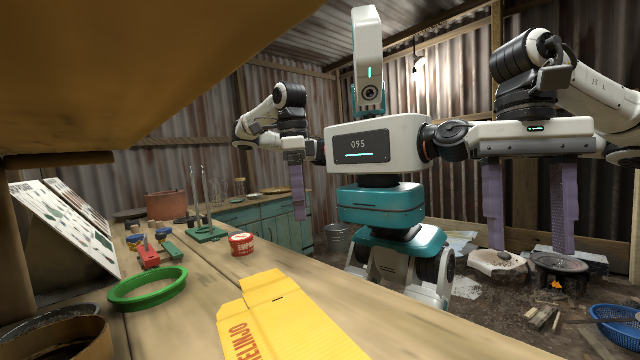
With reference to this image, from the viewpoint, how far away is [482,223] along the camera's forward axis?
2378mm

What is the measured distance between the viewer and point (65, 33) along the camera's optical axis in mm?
82

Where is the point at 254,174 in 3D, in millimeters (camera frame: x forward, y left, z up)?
(2626, 707, 59)

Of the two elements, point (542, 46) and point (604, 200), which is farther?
point (604, 200)

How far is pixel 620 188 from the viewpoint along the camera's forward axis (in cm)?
170.9

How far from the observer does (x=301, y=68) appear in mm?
3030

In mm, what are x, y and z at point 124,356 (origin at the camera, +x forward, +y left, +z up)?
(359, 289, -261)

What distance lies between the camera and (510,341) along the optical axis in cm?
32.7

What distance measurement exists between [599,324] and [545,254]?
595 millimetres

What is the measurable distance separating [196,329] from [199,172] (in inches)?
82.12

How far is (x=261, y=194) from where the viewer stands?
222.0 centimetres

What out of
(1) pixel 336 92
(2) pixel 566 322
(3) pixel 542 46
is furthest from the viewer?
(1) pixel 336 92

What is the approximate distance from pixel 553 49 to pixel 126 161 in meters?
2.386

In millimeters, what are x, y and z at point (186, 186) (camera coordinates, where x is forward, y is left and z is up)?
(2175, 1194, -58)

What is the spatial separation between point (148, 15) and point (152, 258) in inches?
28.98

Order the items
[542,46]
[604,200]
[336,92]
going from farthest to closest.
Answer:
[336,92]
[604,200]
[542,46]

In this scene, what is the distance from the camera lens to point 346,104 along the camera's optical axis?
3.408m

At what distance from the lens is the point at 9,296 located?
45.7 centimetres

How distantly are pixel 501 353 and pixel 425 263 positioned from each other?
55.1 centimetres

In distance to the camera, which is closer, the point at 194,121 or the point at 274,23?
the point at 274,23

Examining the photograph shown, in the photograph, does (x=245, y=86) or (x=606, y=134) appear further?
(x=245, y=86)

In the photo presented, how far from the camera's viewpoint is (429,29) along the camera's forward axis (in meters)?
2.235

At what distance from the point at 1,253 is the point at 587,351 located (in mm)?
2154
